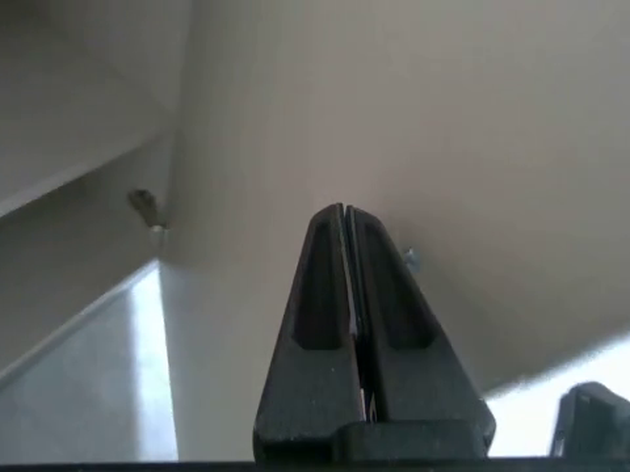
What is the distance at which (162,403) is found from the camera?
26.13 inches

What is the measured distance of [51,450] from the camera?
563mm

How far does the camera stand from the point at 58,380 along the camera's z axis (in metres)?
0.606

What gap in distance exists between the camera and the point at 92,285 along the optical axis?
1.840ft

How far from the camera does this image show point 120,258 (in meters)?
0.591

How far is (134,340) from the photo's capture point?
0.681 meters
